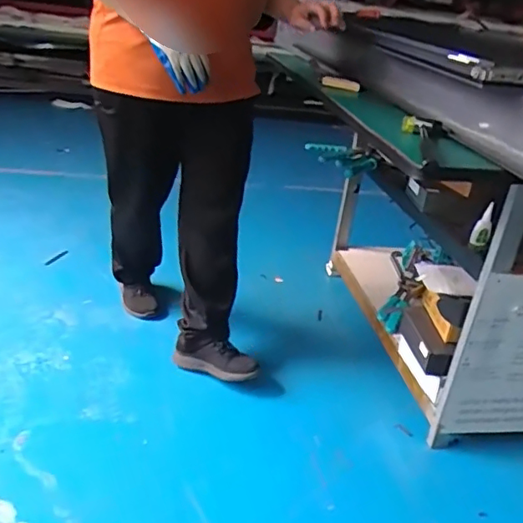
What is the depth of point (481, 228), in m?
1.271
